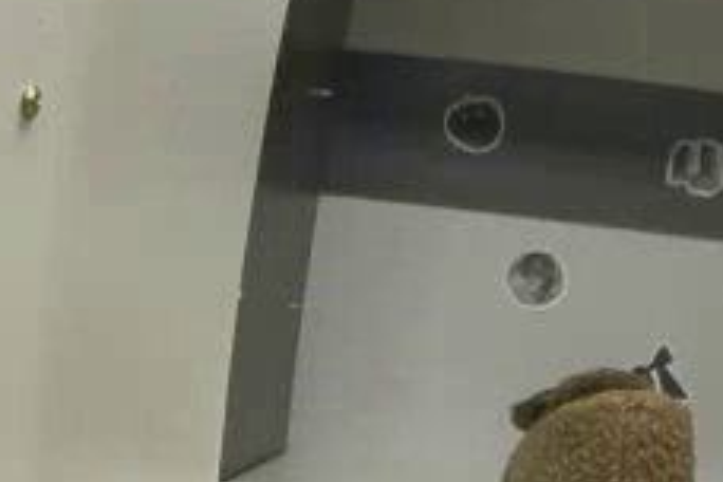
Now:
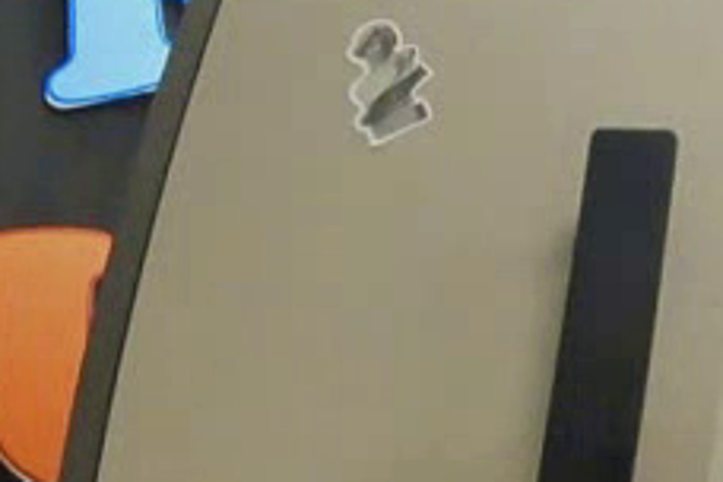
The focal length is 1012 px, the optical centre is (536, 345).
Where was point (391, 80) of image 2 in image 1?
moved
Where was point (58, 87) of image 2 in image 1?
out of view
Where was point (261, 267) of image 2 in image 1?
moved
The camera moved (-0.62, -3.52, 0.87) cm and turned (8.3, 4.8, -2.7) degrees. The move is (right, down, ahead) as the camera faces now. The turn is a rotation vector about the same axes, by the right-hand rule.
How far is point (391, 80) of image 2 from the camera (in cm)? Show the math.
In image 1: it moved, so can't triangulate
Estimated depth ≈ 37.2 cm
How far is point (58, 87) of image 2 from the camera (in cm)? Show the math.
In image 1: out of view, so can't triangulate
Estimated depth ≈ 91.9 cm
